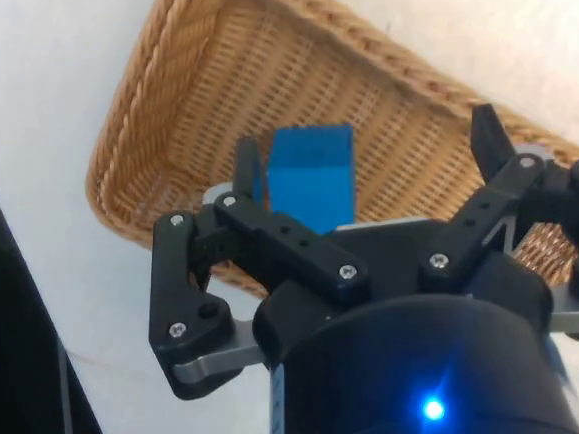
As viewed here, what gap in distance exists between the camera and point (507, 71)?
0.373m

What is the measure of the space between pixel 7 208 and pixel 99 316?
0.125m

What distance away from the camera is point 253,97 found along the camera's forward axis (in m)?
0.383

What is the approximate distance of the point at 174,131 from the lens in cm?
40.2

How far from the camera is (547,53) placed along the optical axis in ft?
1.196

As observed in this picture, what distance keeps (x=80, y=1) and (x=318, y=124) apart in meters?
0.162

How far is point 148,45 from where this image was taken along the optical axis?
31.4 centimetres

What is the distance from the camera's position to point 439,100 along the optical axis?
32.3cm

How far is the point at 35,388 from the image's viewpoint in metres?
1.443

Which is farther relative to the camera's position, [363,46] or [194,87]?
[194,87]

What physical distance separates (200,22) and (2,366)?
134.4 centimetres

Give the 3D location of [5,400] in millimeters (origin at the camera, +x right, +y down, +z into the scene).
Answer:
(-687, 444, 1482)

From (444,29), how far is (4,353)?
4.470 feet

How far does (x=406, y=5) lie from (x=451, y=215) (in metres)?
0.146

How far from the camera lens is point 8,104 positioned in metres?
0.419

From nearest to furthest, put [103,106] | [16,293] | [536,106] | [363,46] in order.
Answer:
[363,46] → [536,106] → [103,106] → [16,293]

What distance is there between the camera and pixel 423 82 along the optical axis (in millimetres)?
320

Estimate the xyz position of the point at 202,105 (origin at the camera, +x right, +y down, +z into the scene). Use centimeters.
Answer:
(-5.6, -7.1, 39.0)

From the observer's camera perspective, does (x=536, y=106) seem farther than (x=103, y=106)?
No

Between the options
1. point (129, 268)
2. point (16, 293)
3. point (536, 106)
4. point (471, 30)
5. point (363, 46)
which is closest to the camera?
point (363, 46)

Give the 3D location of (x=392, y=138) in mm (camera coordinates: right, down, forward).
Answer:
(66, -51, 392)

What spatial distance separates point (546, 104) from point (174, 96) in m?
0.231
